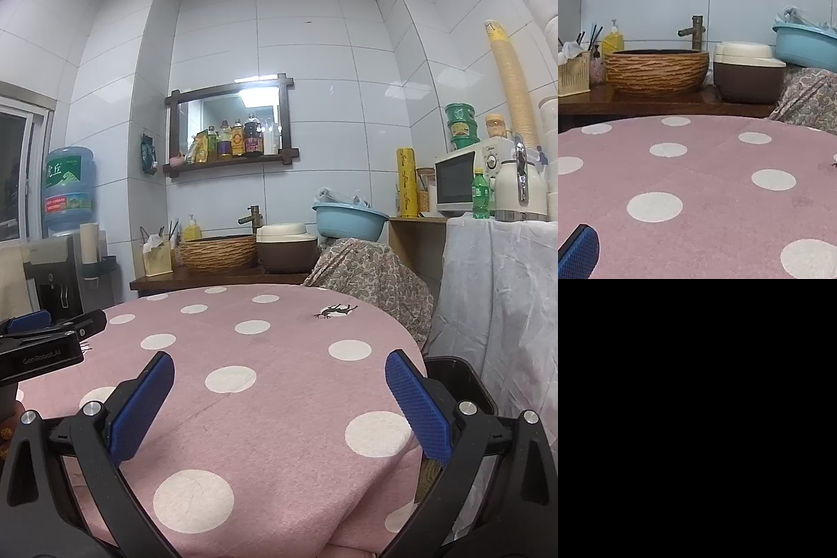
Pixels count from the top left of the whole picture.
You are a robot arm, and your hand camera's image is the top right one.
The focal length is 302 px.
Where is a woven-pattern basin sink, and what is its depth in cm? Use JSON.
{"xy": [657, 69], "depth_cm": 90.5}
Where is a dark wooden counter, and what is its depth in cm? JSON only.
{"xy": [620, 103], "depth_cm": 89.9}
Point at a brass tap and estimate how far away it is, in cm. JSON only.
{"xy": [694, 30], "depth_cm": 118.7}
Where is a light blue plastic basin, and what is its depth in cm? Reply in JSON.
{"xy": [811, 48], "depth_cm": 98.5}
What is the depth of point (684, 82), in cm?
97.0
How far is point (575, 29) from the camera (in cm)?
115.4
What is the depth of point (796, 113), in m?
0.944
